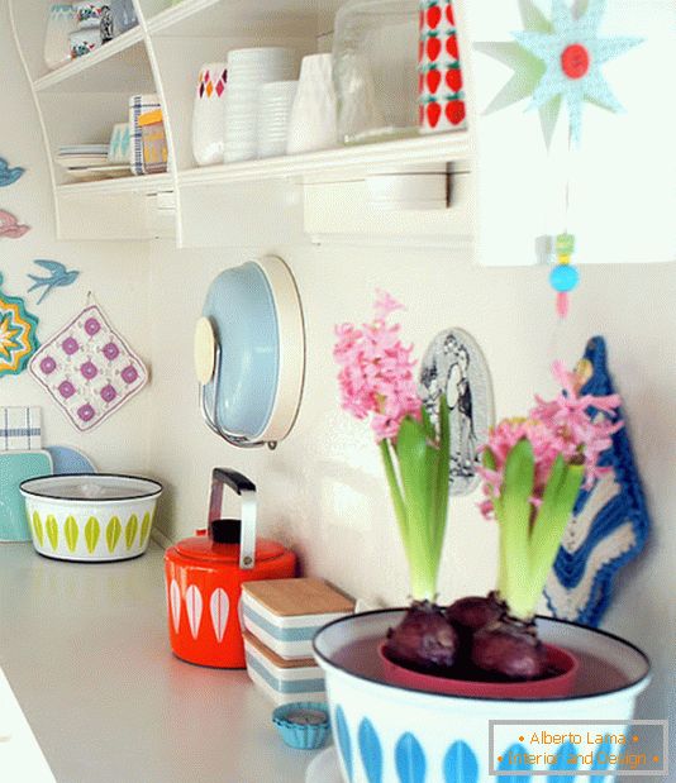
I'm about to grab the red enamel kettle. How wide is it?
0.17 m
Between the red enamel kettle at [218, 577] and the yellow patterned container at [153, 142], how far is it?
0.61 m
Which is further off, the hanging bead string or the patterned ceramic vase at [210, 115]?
the patterned ceramic vase
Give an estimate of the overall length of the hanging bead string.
0.17 m
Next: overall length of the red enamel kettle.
0.25 m
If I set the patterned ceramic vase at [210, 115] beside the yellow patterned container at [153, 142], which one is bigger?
the patterned ceramic vase
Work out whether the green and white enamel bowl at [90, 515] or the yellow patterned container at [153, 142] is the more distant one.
the green and white enamel bowl
